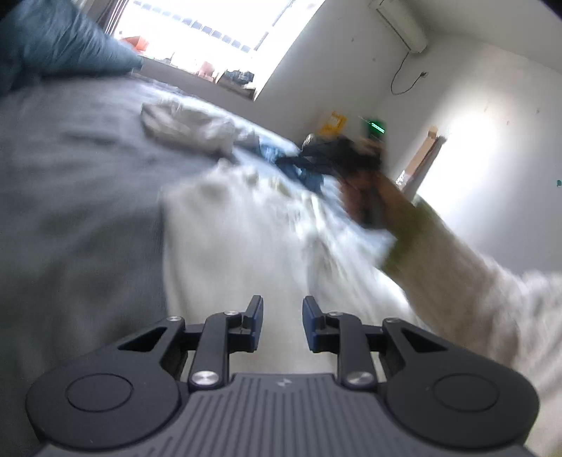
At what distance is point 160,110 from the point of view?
0.603 meters

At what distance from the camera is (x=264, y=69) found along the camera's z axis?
208.3cm

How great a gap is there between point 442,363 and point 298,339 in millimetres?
196

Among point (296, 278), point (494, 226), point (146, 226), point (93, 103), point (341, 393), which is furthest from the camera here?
point (494, 226)

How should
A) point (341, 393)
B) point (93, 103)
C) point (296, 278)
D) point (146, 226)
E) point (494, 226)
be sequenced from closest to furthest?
1. point (341, 393)
2. point (146, 226)
3. point (296, 278)
4. point (93, 103)
5. point (494, 226)

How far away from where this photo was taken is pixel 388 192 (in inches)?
14.63

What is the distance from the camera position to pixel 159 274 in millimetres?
226

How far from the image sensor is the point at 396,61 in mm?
2194

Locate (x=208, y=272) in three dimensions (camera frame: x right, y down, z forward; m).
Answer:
(-0.075, 0.031, 0.256)

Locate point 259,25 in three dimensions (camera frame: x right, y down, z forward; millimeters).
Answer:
(-263, -2357, 2124)

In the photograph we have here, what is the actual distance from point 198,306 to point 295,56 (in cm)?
240.1

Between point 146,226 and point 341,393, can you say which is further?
point 146,226

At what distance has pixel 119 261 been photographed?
0.208m

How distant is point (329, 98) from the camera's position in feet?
7.398

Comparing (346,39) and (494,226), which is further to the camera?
(346,39)

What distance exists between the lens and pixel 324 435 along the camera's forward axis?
4.5cm

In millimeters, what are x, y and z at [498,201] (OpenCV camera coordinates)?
(1621, -301, 1459)

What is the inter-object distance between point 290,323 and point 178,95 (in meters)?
1.371

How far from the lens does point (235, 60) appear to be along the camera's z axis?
2.313 meters

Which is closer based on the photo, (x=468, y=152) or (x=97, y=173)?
(x=97, y=173)

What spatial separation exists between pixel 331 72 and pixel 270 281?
2490 mm

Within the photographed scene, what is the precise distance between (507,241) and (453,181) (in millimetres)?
678

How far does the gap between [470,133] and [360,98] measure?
3.919 feet
